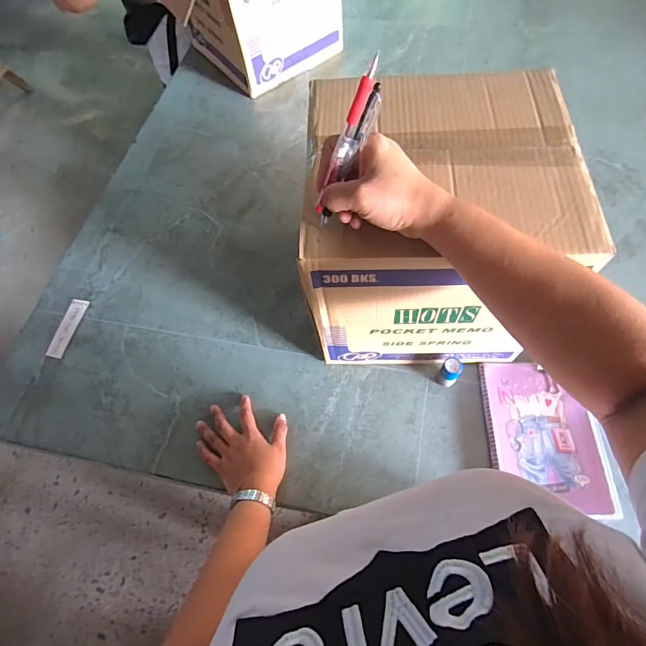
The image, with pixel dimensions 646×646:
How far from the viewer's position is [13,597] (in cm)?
125.6

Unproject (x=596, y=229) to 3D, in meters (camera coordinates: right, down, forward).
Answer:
(0.263, -0.090, 0.363)

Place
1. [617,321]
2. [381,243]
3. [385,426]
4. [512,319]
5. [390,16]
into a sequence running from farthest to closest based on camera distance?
[390,16], [385,426], [381,243], [512,319], [617,321]

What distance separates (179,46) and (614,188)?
117.9cm

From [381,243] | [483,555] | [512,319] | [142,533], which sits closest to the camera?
[483,555]

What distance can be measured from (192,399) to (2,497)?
1280 millimetres

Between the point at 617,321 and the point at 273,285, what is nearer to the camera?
the point at 617,321

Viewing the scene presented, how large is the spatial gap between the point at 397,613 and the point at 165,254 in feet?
2.372

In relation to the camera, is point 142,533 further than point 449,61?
Yes

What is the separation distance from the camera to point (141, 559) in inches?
50.68

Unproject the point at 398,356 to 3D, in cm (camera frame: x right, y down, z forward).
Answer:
(11.8, 5.3, 60.1)

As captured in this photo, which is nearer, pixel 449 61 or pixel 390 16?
pixel 449 61

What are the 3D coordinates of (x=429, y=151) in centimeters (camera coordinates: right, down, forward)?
(11.9, -18.9, 42.6)

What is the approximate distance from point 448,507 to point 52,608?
155.2 centimetres

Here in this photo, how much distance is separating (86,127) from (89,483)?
1.832 m

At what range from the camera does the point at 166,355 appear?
0.681m

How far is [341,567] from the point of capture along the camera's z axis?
0.833 ft

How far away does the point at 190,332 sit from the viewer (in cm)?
69.9

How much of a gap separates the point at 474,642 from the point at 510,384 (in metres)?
0.471

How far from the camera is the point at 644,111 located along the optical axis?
2.624 ft

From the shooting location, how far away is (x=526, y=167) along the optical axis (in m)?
0.403

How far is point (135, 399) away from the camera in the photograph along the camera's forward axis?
65.5cm

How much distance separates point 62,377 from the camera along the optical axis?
0.689 metres
